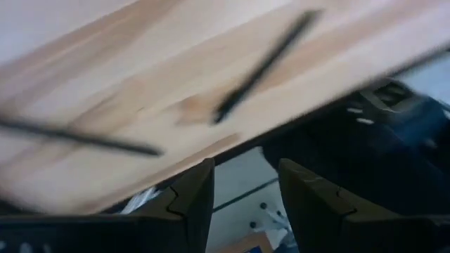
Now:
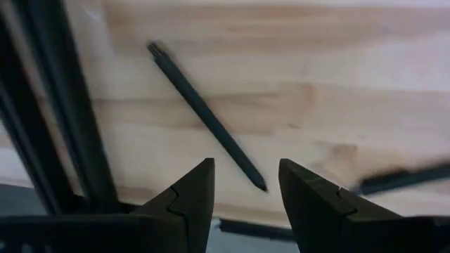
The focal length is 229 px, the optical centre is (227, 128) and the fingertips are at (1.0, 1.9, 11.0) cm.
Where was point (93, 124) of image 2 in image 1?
out of view
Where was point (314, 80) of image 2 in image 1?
[134, 71]
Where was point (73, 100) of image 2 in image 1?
out of view
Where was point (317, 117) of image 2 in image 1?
[153, 93]
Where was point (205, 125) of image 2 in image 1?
[82, 142]
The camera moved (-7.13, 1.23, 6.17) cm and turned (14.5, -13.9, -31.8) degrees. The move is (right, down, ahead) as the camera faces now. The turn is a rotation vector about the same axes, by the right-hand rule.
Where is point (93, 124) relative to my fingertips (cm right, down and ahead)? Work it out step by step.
Match in image 1: out of view, so can't triangulate
Depth ≈ 20.5 cm
Right of the camera = (x - centre x) × depth / focal length = (93 - 227) × 20.5 / 229 = -12.0 cm
Down from the camera = (y - centre y) × depth / focal length = (124 - 128) × 20.5 / 229 = -0.4 cm
From the fingertips = (right, down, depth) - fingertips = (-12.0, -0.4, 20.5) - (1.0, 1.9, 11.0) = (-13.0, -2.3, 9.5) cm
Is that point where the fingertips would close? no
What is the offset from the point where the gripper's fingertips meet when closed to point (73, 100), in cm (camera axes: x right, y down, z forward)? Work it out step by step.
Match in image 1: out of view, so can't triangulate
Depth ≈ 18.5 cm
Right of the camera ≈ -12.6 cm
Down from the camera ≈ -2.3 cm
From the fingertips = (right, down, depth) - fingertips = (-12.6, -2.3, 18.5) - (1.0, 1.9, 11.0) = (-13.6, -4.2, 7.5) cm
Is that point where the fingertips would close? no
